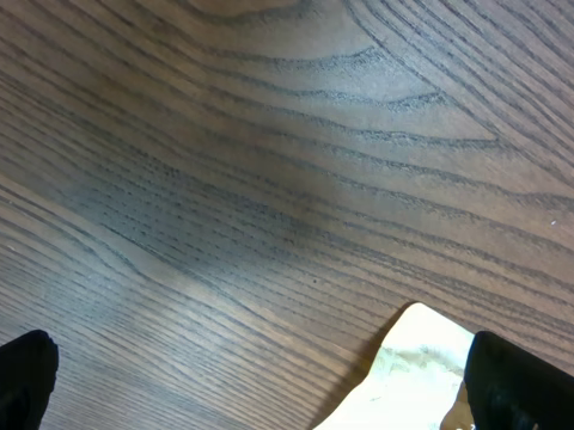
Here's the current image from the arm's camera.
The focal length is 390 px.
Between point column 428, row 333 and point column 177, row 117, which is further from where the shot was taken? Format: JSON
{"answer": "point column 428, row 333"}

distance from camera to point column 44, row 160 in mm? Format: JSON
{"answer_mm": 156}

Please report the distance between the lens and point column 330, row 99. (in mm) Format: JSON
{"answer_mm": 156}

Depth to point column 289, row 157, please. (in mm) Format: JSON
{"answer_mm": 164}

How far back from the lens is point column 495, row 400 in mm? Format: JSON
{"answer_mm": 82}

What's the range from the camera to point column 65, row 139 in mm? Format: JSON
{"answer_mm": 153}

